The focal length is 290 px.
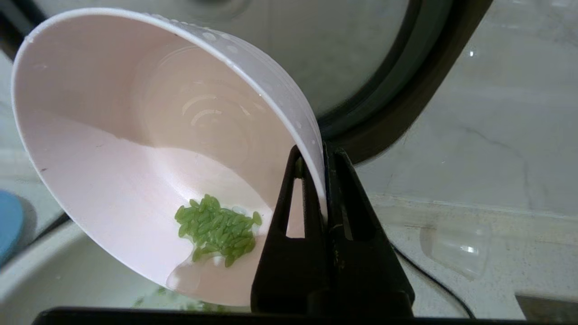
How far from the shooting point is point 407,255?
0.395 meters
